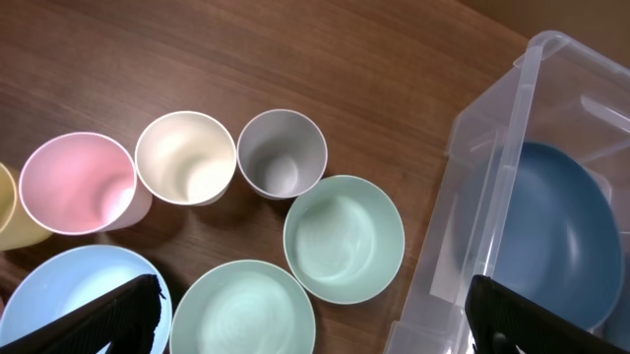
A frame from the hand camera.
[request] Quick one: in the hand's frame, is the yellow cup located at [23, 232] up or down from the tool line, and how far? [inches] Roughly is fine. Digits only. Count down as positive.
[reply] 3
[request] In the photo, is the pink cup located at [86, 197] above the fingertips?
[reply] yes
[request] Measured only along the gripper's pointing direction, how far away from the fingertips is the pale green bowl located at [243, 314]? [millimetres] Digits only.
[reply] 149
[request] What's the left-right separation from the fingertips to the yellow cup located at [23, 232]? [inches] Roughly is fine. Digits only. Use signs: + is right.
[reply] -9
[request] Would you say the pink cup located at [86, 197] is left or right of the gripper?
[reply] left
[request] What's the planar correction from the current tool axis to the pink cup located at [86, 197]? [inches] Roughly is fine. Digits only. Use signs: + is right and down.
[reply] (-8, 3)
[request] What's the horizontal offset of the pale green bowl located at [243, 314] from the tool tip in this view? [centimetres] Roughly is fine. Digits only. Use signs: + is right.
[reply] -7
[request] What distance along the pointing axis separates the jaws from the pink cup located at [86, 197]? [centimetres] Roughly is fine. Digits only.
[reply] 18
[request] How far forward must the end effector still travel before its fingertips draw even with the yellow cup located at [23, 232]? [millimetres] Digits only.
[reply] 124
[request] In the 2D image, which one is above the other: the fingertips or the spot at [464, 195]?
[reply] the spot at [464, 195]
